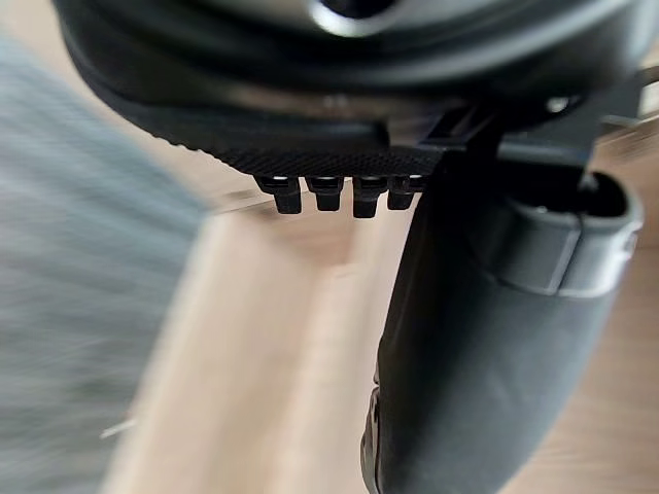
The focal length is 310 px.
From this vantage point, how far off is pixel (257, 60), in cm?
4.2

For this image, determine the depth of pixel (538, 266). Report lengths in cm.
4.5

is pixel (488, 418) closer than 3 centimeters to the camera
no

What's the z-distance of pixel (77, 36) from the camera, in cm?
4.3

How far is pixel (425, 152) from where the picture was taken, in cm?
5.8

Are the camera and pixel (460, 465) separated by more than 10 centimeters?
no

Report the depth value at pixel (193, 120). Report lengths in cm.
5.1

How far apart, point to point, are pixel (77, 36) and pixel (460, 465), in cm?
9.8

